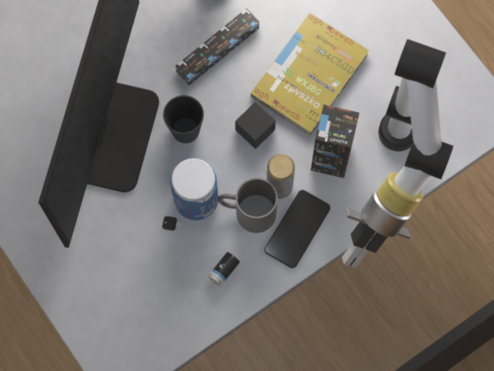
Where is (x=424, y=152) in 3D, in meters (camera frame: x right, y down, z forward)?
(0.293, -0.054, 2.144)

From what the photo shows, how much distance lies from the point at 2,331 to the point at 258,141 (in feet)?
3.769

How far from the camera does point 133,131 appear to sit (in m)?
2.616

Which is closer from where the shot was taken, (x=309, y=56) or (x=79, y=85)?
(x=79, y=85)

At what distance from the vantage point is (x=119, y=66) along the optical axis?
255.4 cm

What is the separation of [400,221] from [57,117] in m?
0.796

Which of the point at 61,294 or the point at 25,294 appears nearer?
the point at 61,294

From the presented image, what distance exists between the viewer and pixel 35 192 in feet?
8.500

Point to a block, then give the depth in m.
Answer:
[255,125], 2.568 m

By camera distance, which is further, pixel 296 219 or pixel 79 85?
pixel 296 219

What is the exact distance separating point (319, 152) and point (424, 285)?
106.0 cm

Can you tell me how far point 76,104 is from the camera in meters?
2.250

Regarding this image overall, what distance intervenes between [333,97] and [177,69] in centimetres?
32.0

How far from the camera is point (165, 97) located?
264.6cm

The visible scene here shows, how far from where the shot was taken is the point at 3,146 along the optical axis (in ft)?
8.589

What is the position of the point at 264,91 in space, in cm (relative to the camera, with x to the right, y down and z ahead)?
(3.5, -18.9, 262.4)

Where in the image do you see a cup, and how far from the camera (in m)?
(184, 117), 2.628 m

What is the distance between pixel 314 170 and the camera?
2.593 meters

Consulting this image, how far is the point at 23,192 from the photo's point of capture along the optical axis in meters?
2.591
